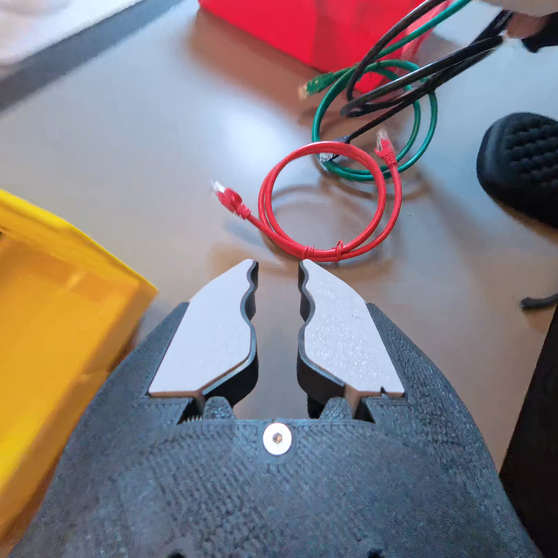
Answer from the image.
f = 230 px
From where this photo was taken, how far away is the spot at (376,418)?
Its depth is about 5.7 cm.

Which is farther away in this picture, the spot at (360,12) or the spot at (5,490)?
The spot at (360,12), it's more distant.

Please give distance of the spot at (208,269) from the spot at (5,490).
Estimated: 16.4 cm.

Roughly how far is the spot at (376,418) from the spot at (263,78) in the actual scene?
Straight line: 36.4 cm.

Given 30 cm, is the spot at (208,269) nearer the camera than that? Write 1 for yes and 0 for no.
1

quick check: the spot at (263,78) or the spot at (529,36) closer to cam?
The spot at (529,36), I think.

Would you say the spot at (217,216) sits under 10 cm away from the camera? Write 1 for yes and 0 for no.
0

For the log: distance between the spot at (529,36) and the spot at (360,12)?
Roughly 16.0 cm in a straight line.

